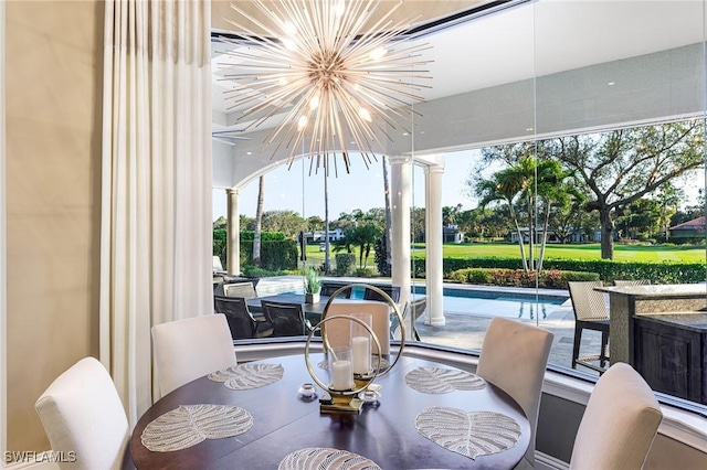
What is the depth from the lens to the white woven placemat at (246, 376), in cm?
192.0
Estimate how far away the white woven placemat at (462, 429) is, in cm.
137.7
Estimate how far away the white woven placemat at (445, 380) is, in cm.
184.0
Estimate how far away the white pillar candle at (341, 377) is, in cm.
156.2
